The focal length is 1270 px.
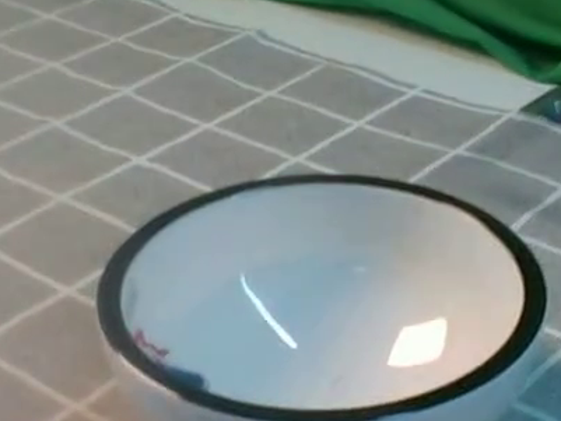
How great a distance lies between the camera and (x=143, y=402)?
298 mm

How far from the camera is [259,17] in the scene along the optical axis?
1.987ft

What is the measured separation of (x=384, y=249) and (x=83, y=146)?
0.181 m

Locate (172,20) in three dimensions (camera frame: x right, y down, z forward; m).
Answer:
(-0.051, -0.090, 0.609)

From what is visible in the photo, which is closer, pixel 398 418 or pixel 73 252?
pixel 398 418

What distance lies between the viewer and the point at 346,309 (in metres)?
0.355

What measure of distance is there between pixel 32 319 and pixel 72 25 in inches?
9.46

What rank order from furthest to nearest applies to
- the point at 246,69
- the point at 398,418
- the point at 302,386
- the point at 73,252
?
the point at 246,69 > the point at 73,252 > the point at 302,386 > the point at 398,418

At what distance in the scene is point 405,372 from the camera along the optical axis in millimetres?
332

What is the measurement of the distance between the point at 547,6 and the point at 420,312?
0.802ft

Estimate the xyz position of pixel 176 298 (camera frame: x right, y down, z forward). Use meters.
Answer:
(-0.028, 0.024, 0.340)

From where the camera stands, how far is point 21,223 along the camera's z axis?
45.2cm

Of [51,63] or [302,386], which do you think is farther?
[51,63]

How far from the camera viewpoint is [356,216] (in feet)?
1.186

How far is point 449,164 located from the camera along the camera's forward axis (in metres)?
0.477

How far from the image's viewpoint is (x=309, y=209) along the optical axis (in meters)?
0.363

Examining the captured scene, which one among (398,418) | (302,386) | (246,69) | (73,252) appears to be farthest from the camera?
(246,69)

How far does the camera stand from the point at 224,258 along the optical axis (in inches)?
13.92

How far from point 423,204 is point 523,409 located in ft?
0.211

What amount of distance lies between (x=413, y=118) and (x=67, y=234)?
152 mm

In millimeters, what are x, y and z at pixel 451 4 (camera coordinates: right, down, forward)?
(77, -93, 575)

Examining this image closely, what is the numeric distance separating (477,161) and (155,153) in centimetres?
12.4

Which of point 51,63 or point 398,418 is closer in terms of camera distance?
point 398,418
